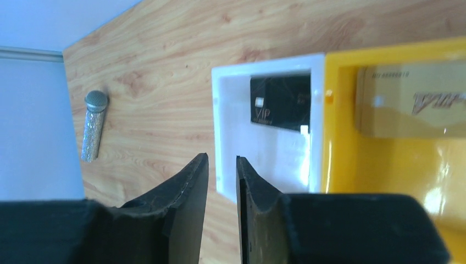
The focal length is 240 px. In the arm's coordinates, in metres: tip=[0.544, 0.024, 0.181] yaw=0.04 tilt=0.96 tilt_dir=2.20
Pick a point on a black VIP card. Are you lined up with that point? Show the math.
Black VIP card: pixel (280, 93)
Where the gripper would land if lowered straight down: (304, 134)
Error right in the picture ≈ -0.026 m
Error up in the picture ≈ 0.044 m
Picture right, in the arm's axes = (cos(yaw), sin(yaw)) = (cos(0.04), sin(0.04)) = (0.999, 0.040)
Picture up, in the arm's axes = (-sin(yaw), cos(yaw)) = (-0.040, 0.999)
Move = error right * picture right + error up * picture up = -0.026 * (0.999, 0.040) + 0.044 * (-0.040, 0.999) = (-0.028, 0.043) m
Target = tip + move = (0.544, 0.024) + (-0.028, 0.043) = (0.516, 0.067) m
Length of the move = sqrt((-0.028)^2 + 0.043^2) = 0.051 m
Lined up (within 0.02 m)? 0.051 >= 0.02, so no
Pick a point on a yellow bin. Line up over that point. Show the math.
Yellow bin: pixel (415, 167)
Where the gripper would land if lowered straight down: (304, 134)
Error right in the picture ≈ 0.097 m
Error up in the picture ≈ -0.026 m
Picture right, in the arm's axes = (cos(yaw), sin(yaw)) = (cos(0.04), sin(0.04)) = (0.999, 0.040)
Picture up, in the arm's axes = (-sin(yaw), cos(yaw)) = (-0.040, 0.999)
Move = error right * picture right + error up * picture up = 0.097 * (0.999, 0.040) + (-0.026) * (-0.040, 0.999) = (0.098, -0.022) m
Target = tip + move = (0.544, 0.024) + (0.098, -0.022) = (0.642, 0.002) m
Length of the move = sqrt(0.098^2 + (-0.022)^2) = 0.100 m
Lined up before the move (within 0.02 m)? 0.100 >= 0.02, so no
